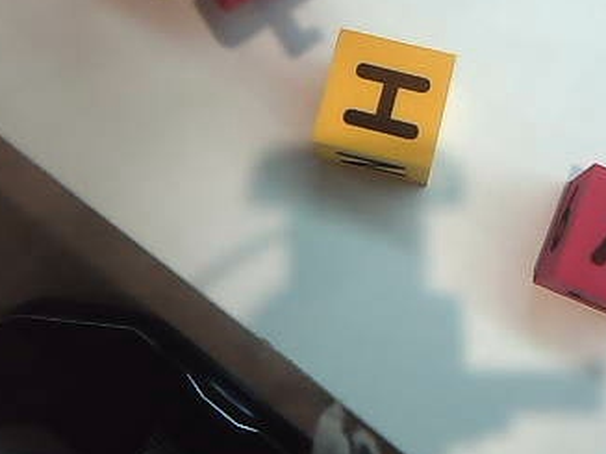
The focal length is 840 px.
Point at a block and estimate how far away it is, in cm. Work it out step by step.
Position in the image: (386, 91)
Edge pixels: (324, 92), (439, 120)
Size in pixels = sqrt((439 - 324)^2 + (120 - 92)^2) = 118 px
True size: about 4.9 cm
Distance = focal length * true size / size in pixels = 840 * 4.9 / 118 = 34.9 cm
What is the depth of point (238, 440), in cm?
104.1
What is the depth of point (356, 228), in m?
0.38
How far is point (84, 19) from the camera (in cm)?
39.8
